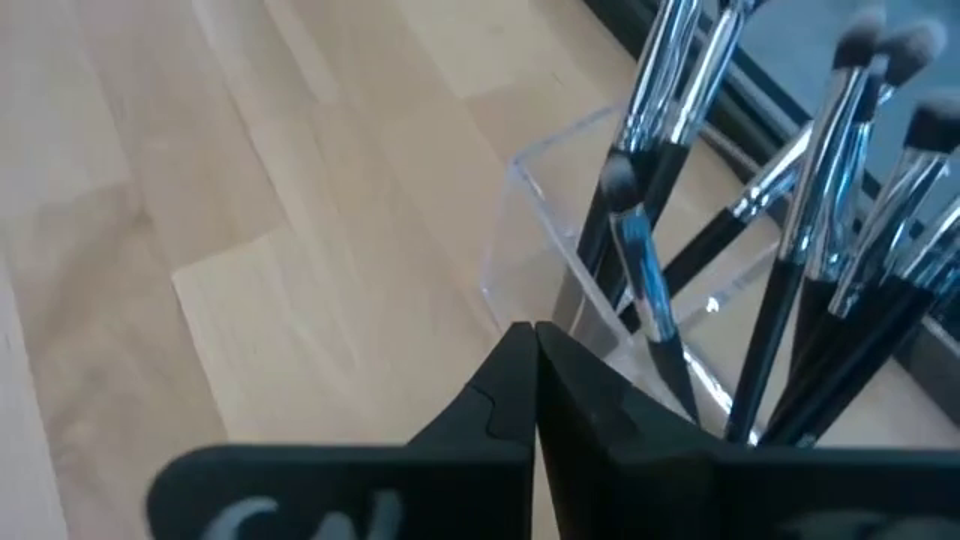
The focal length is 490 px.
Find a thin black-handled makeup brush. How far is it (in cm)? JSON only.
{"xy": [861, 36], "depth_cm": 9.5}
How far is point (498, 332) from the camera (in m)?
0.183
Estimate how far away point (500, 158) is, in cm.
21.6
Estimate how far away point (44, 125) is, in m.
0.196
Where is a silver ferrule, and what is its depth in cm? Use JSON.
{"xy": [675, 23], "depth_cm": 12.0}
